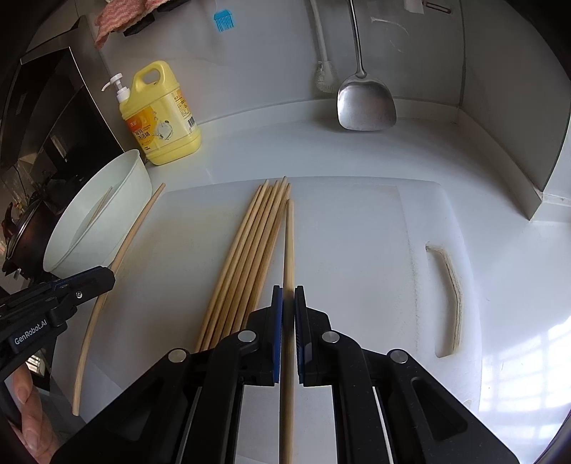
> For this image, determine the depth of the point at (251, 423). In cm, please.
Somewhere near 11.2 cm.
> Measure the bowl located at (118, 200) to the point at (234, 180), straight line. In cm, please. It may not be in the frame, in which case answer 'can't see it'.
Straight line: 17.1 cm.
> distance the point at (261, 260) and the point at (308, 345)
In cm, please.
I get 11.8 cm.
